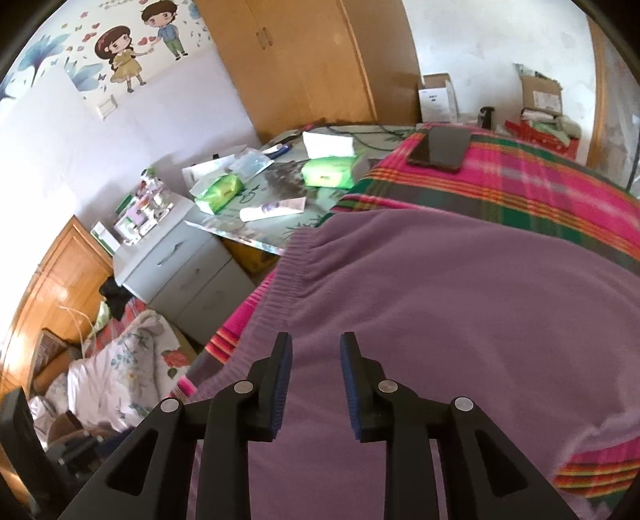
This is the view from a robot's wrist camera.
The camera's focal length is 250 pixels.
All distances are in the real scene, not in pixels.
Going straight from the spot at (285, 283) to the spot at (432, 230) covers 5.7 inches.
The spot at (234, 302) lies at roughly 42.4 inches from the camera.
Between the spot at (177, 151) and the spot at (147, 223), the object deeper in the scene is the spot at (177, 151).
